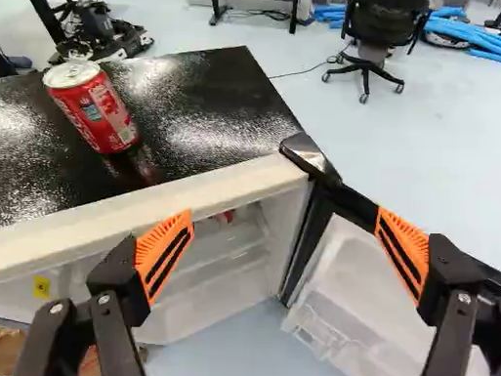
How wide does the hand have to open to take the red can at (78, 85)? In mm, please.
roughly 58 millimeters
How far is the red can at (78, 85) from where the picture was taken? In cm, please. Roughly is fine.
The camera is 24 centimeters from the red can at (78, 85).
